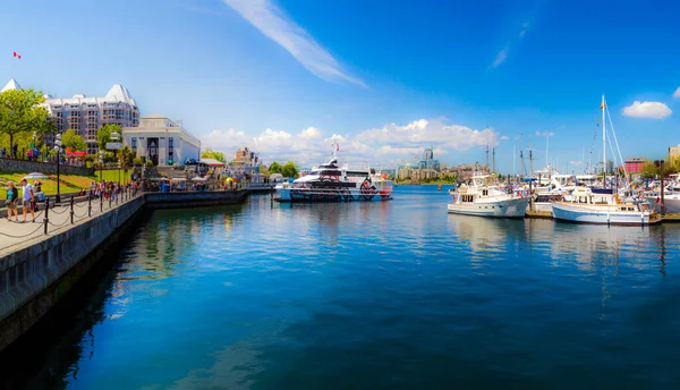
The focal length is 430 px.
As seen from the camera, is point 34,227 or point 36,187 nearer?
point 34,227

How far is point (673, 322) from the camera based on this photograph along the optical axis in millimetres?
14844

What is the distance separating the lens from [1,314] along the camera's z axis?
10.9 meters

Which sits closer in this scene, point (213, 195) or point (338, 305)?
point (338, 305)

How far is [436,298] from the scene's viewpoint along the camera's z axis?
17.6 meters

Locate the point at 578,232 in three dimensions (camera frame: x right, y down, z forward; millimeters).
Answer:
(22728, 3617, 41250)

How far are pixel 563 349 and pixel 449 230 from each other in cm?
3185

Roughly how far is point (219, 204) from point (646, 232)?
208ft

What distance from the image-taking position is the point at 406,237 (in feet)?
124

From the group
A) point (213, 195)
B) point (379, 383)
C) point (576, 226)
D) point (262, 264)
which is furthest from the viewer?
point (213, 195)

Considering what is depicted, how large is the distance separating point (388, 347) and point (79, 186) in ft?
207

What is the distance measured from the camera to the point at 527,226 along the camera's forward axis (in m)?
47.7

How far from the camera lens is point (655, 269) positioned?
2414 cm

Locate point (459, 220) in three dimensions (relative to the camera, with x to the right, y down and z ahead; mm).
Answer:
(15197, 3241, 55031)

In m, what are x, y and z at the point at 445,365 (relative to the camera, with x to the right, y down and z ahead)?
(2.74, 4.40, 11.18)

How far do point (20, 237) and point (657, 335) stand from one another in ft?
67.4

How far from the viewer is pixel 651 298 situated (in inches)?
703

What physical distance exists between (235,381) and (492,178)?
2821 inches

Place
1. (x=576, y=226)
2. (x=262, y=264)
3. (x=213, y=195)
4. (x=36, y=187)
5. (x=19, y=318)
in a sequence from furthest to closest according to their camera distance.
(x=213, y=195), (x=576, y=226), (x=36, y=187), (x=262, y=264), (x=19, y=318)

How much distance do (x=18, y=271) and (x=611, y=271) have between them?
86.6ft

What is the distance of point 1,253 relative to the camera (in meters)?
11.5

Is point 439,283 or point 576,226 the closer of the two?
point 439,283

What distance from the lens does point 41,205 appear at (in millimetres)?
29219
